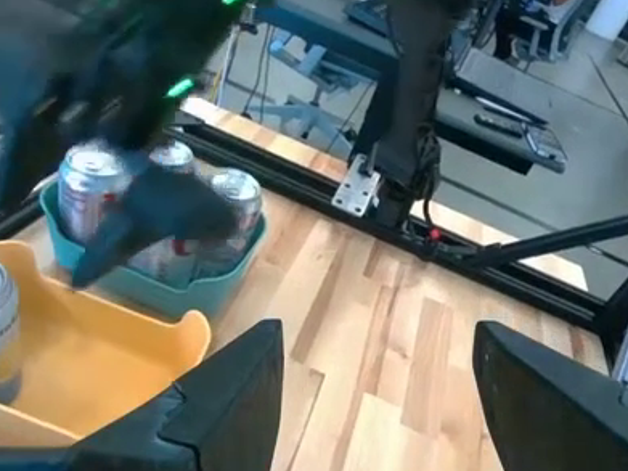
Camera-to-point x=312, y=122 range?
=> 270.3cm.
what's the gap in depth from point x=444, y=299 to point x=468, y=108
=> 46.5cm.
Given point x=368, y=455 and point x=579, y=275, return the one farther from the camera.
=> Point x=579, y=275.
How far away from the viewer does point x=85, y=206 sit?
=> 48.5cm.
